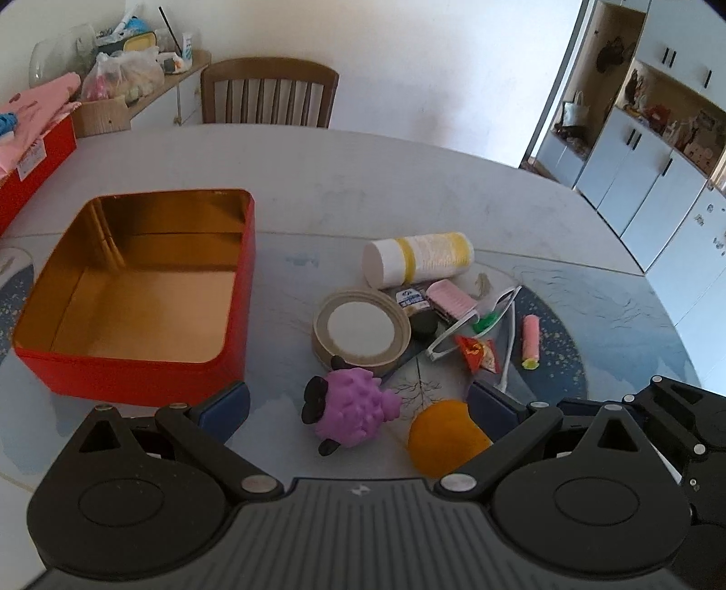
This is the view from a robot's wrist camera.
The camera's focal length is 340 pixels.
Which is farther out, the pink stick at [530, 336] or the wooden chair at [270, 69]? wooden chair
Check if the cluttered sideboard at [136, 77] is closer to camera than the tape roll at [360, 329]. no
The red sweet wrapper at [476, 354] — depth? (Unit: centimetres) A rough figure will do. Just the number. 26
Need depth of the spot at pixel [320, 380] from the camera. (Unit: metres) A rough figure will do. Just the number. 0.21
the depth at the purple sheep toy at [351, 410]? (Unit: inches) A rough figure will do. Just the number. 8
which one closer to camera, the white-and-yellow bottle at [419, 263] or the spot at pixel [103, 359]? spot at pixel [103, 359]
